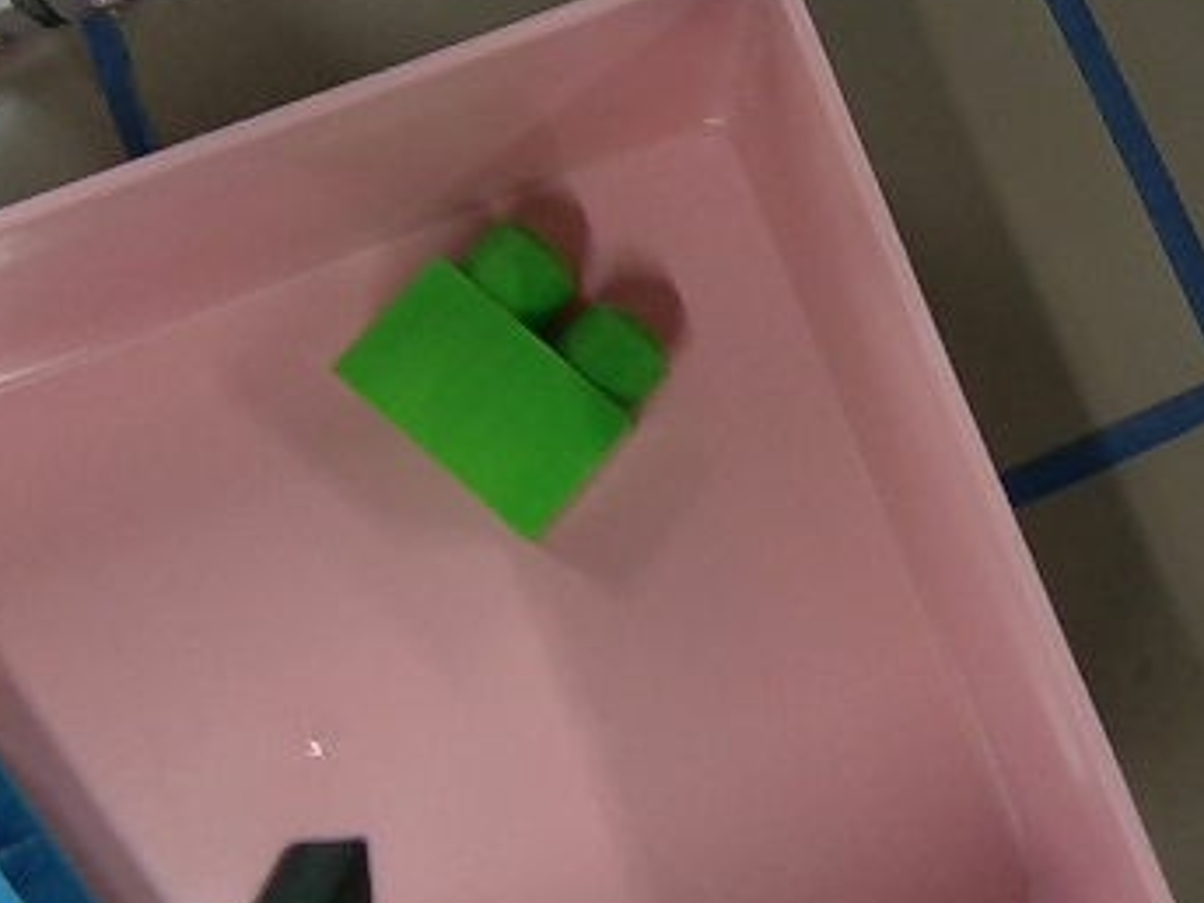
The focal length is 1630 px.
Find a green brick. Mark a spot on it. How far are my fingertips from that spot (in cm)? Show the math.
Where the fingertips would meet: pixel (858, 869), depth ≈ 16.0 cm
Green brick: pixel (446, 362), depth ≈ 38.5 cm
Forward = object depth - fingertip depth = 38.5 - 16.0 = 22.5 cm
Right of the fingertips ≈ -8.1 cm
Down from the fingertips ≈ -3.9 cm
Straight-line distance = √(forward² + right² + down²) = √(22.5² + (-8.1)² + (-3.9)²) = 24.2 cm
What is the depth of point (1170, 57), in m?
0.444
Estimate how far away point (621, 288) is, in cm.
42.3
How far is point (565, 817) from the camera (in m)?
0.403
